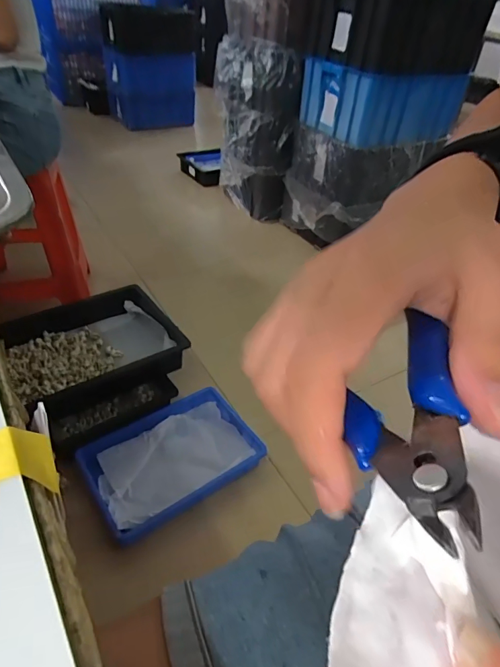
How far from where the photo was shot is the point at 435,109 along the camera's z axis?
1.534m

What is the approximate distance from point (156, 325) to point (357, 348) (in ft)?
3.631

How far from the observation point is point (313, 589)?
0.255 m

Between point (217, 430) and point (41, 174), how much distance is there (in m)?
0.799

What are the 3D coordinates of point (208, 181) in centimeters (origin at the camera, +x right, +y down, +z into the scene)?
(-20.7, -76.1, 213.6)

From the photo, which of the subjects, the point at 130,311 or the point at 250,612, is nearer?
the point at 250,612

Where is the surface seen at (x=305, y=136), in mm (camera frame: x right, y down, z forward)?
(213, -756, 1637)

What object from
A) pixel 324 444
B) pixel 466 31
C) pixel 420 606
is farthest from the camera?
pixel 466 31

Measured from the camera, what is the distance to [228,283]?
1893 mm

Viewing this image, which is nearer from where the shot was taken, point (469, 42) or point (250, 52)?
point (469, 42)

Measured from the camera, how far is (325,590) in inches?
10.07

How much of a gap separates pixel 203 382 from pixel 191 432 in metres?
0.246

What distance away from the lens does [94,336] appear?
3.707 ft

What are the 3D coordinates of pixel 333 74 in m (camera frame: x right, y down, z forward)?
(0.288, -0.890, 1.466)

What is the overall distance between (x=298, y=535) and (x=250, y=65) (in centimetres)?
178.3

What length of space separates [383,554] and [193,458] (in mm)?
925

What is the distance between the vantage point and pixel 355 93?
1420 mm

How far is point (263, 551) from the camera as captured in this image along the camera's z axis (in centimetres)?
30.4

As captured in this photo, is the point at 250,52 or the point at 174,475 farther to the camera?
the point at 250,52

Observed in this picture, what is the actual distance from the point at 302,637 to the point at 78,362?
0.920 m

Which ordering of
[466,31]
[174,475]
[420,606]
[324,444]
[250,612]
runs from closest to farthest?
1. [420,606]
2. [324,444]
3. [250,612]
4. [174,475]
5. [466,31]

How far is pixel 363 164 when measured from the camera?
1.530 metres

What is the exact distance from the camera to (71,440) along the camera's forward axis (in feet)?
2.981
